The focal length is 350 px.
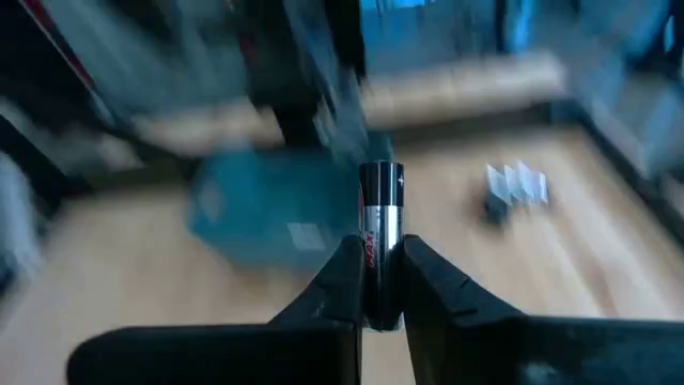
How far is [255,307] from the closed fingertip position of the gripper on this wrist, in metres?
0.284

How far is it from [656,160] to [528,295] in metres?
0.208

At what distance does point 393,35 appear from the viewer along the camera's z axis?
8.309 ft

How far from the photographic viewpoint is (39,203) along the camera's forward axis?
478 mm

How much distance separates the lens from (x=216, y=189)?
0.382 metres

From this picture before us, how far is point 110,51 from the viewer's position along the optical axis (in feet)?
5.989

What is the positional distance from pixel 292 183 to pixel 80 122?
0.259 meters

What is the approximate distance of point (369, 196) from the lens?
0.330 feet

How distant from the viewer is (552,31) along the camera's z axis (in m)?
2.232

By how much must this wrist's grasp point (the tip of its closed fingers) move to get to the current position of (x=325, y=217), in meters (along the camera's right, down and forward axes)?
(-0.038, 0.012, 0.309)

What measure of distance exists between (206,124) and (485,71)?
48.3 centimetres

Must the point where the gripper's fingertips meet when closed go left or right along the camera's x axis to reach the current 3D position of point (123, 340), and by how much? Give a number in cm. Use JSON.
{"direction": "left", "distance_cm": 3.3}

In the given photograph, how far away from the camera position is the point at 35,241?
452mm

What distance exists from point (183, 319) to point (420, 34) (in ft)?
8.434

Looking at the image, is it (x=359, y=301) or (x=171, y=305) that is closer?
(x=359, y=301)

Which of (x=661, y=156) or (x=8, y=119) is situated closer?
(x=661, y=156)

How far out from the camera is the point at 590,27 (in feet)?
7.230

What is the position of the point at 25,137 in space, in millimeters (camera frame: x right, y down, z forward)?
(-407, -69, 431)

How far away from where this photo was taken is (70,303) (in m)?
0.389

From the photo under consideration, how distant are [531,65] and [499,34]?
6.700 ft

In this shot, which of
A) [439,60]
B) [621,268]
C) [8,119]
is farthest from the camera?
[439,60]

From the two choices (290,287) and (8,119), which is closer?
(290,287)

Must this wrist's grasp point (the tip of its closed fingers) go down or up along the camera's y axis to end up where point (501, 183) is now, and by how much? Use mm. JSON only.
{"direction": "up", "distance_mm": 29}

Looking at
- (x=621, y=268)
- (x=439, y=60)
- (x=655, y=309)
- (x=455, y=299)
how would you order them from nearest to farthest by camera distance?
(x=455, y=299), (x=655, y=309), (x=621, y=268), (x=439, y=60)

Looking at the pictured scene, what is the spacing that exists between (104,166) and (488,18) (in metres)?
2.631

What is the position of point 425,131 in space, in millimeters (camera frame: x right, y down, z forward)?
(108, -85, 482)

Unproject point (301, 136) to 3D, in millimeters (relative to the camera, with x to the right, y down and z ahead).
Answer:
(-59, -71, 438)
